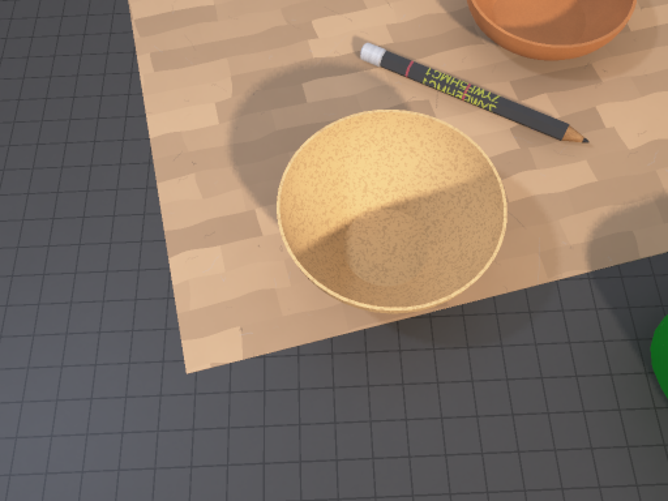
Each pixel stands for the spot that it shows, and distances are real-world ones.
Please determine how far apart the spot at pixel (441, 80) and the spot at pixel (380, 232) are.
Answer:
85 mm
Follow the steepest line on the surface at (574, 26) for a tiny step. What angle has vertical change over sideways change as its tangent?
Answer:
0°
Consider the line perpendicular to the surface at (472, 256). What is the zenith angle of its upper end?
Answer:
60°
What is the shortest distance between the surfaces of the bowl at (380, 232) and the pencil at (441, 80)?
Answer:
53 mm
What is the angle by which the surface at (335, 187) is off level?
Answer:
53°
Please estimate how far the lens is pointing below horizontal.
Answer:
65°
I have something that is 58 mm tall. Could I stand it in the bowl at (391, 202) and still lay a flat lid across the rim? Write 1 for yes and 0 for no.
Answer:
0
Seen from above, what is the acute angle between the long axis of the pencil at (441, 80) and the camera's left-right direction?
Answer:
29°
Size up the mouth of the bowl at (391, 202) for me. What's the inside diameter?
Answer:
84 mm
